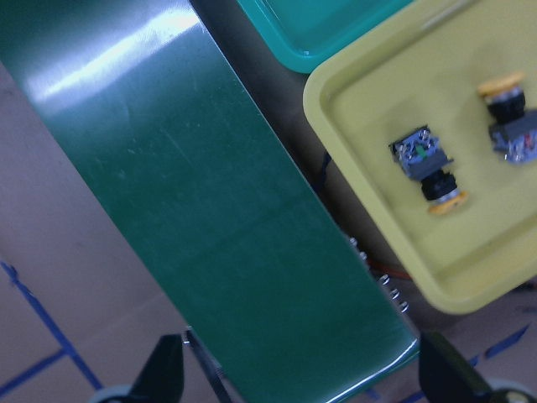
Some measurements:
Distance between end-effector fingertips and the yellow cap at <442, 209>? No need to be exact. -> 9in.
